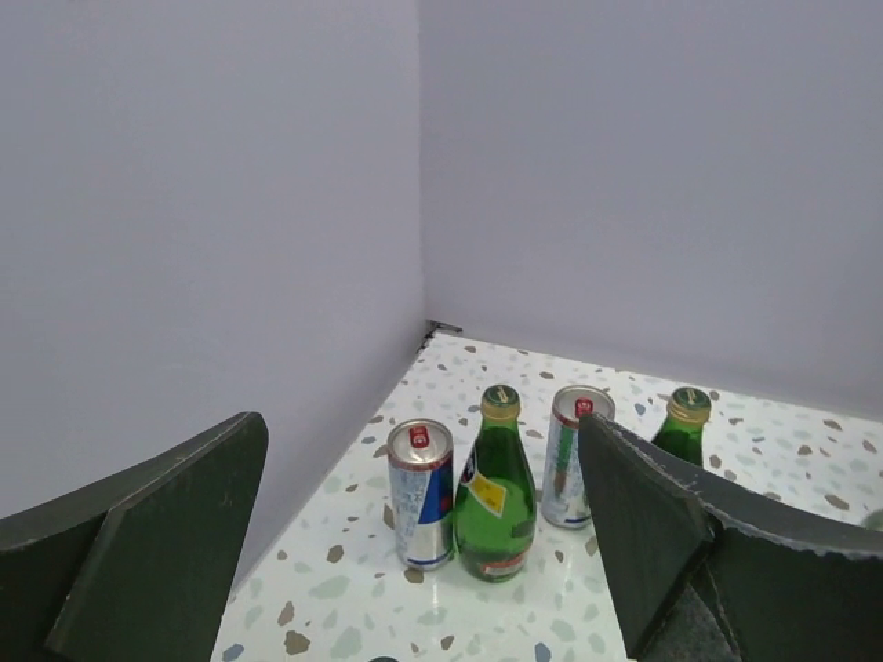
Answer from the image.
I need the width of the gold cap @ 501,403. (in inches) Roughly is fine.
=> 1 in
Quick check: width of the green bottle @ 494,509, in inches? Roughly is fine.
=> 2 in
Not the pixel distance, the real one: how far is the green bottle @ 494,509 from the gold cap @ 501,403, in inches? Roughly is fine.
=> 4 in
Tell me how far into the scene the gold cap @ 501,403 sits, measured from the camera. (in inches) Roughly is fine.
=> 15 in
